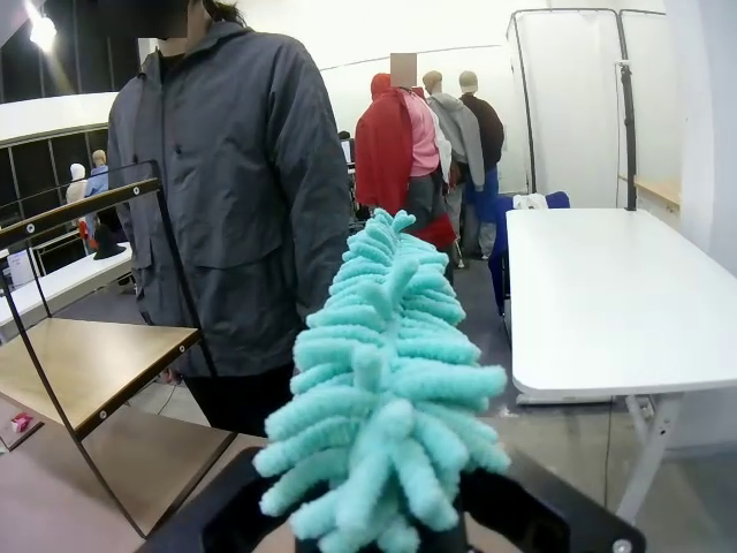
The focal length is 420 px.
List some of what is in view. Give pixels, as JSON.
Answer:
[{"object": "fluffy teal duster", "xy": [386, 393]}]

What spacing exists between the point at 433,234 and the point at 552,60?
6.457 feet

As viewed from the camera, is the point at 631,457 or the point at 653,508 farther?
the point at 631,457

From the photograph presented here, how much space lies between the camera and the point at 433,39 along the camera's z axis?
5.277m

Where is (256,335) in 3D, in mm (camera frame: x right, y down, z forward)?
(-189, 82, 680)

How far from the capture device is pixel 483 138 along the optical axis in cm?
308.2

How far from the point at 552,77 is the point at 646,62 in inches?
36.59

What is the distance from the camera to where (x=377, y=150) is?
2.205m

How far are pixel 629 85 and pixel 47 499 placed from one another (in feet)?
6.466

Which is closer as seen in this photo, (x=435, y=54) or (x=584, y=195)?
(x=584, y=195)

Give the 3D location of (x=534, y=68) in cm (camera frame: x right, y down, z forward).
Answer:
(137.2, -179.9, 289.9)

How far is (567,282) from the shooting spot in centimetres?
83.7

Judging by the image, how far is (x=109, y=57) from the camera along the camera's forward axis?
5644 mm

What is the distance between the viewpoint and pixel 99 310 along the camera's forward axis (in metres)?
3.188

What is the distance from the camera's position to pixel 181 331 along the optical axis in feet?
1.504

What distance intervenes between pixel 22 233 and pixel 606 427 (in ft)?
5.892

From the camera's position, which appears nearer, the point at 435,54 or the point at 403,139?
the point at 403,139

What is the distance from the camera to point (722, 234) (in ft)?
3.154
